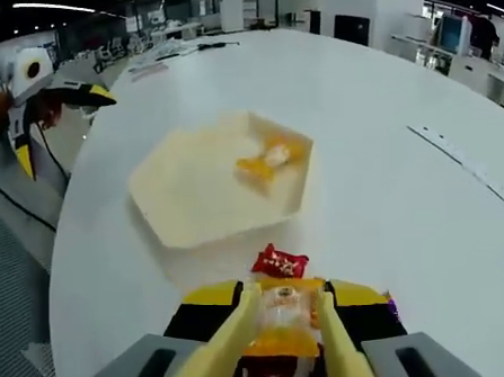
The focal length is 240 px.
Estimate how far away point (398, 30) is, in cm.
235.4
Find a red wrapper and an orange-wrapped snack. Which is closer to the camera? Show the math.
Red wrapper: pixel (279, 263), depth ≈ 17.9 cm
Orange-wrapped snack: pixel (283, 151), depth ≈ 27.6 cm
Comparison: 17.9 < 27.6
Answer: red wrapper
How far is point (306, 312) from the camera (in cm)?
13.9
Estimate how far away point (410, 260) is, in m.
0.191
